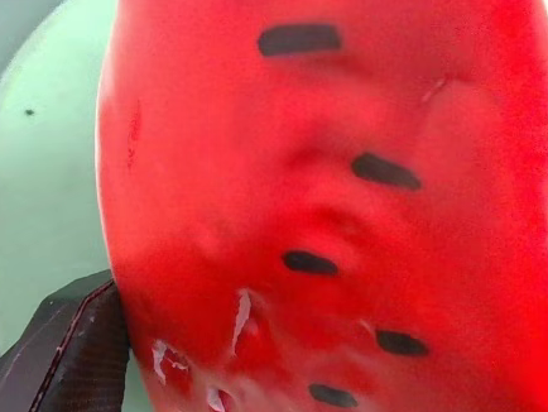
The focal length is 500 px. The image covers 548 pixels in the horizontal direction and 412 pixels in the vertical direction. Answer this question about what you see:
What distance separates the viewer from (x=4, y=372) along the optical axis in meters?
0.06

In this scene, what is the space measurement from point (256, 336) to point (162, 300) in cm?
1.8

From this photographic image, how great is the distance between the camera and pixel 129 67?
0.07 m

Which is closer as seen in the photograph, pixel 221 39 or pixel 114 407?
pixel 221 39

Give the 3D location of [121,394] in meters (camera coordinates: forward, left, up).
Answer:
(0.085, 0.027, -0.034)

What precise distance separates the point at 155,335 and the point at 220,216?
2.8 cm

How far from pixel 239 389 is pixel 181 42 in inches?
1.89

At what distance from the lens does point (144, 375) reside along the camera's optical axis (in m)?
0.09

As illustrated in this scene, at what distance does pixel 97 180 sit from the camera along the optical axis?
7.9 cm

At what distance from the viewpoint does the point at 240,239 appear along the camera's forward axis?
0.209ft

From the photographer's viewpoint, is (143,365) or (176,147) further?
(143,365)

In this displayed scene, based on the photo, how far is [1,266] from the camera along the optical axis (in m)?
0.10

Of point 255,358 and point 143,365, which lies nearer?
point 255,358

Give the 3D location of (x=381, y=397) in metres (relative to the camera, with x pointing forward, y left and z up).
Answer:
(0.058, -0.013, -0.023)

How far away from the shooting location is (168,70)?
0.07m

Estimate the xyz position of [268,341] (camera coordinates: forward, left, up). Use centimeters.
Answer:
(6.5, 0.1, -1.8)

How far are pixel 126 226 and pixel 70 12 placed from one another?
6.4cm

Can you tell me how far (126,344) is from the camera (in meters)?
0.09

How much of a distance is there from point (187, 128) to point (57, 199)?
0.06 meters

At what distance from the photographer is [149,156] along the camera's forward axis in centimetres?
6.9

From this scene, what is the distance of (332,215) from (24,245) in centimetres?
7.5
